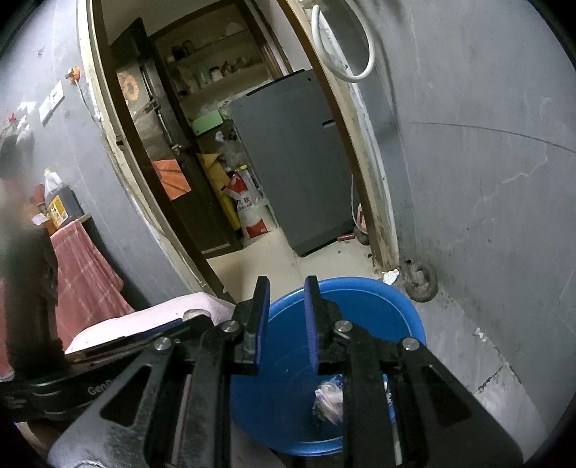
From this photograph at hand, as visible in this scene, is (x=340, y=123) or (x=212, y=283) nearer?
(x=340, y=123)

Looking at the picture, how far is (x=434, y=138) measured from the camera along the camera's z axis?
43.2 cm

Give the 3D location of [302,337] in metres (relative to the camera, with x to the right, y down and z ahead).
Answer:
(0.035, 0.201, 0.377)

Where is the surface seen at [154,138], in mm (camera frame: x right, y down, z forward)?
(-862, -606, 1208)

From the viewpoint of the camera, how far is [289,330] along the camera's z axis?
363mm

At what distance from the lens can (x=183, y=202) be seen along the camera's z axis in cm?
140.2

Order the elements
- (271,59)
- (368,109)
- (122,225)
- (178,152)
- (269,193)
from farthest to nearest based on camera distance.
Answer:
(271,59) > (178,152) > (269,193) > (122,225) > (368,109)

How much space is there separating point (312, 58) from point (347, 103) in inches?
8.28

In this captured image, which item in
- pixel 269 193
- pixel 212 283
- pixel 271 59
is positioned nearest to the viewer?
pixel 212 283

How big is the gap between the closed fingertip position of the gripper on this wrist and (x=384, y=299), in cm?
21.3

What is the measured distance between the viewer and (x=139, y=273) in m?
0.680

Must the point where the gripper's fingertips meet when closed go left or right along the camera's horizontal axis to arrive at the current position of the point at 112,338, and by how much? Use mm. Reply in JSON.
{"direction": "left", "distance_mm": 315}

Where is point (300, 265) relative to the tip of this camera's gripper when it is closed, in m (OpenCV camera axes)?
(0.085, 0.153, 1.012)

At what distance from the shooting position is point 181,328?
0.132 meters

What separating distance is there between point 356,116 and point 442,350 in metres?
0.762

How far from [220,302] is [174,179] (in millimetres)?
1265

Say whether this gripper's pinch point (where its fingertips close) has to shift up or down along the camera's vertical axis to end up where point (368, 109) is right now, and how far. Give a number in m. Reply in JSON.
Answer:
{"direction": "up", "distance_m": 0.390}

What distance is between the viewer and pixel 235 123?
2.814 ft

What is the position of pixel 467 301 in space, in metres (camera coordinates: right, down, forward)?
(0.582, 0.229, 0.493)

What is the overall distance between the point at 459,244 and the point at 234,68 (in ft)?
6.378

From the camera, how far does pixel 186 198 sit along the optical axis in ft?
4.574

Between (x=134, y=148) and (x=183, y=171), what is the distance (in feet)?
2.451

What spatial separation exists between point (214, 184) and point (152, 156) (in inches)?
19.39

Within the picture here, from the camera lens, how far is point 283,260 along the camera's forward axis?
1241 mm

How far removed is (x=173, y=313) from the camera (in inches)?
10.92

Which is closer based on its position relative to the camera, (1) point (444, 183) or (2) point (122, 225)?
(1) point (444, 183)

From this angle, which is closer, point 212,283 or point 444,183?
point 444,183
